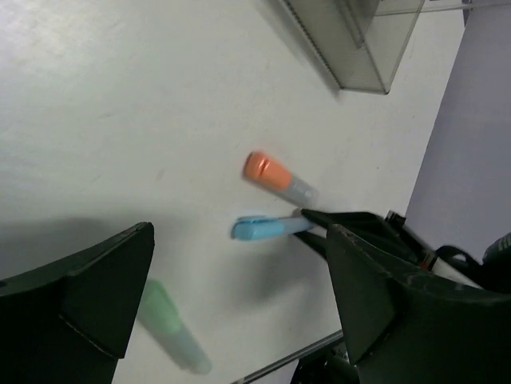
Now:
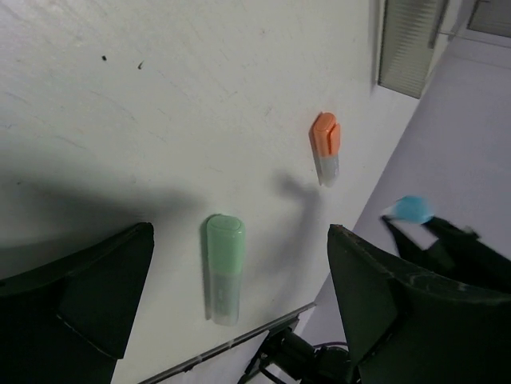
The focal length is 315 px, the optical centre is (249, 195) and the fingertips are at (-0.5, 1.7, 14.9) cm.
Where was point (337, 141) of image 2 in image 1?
[281, 173]
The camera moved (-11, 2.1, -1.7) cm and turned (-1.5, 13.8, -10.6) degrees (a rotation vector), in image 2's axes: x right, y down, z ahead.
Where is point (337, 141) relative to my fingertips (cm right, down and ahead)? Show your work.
Match in image 1: (281, 173)
Lens distortion: small
With the camera's turn undone = (281, 173) rotated by (1.5, -13.8, 10.6) degrees = (209, 164)
Disparity in x = 209 − 337 = -128 px
Pixels from centre = 209 − 249 = -40 px
Depth = (focal length × move right − pixels from centre × move ahead) / disparity = (315 × (-11) − (-40) × (-1.7)) / (-128) = (-3465 − 68) / (-128) = -3533 / (-128) = 27.6 cm
Right of the camera = (x − centre x) × depth / focal length = (337 − 249) × 27.6 / 315 = 7.7 cm
Down from the camera = (y − centre y) × depth / focal length = (141 − 195) × 27.6 / 315 = -4.7 cm
From the fingertips = (right, down, depth) − fingertips = (7.7, -4.7, 27.6) − (-0.5, 1.7, 14.9) = (8.2, -6.4, 12.7) cm
Between the fingers? no
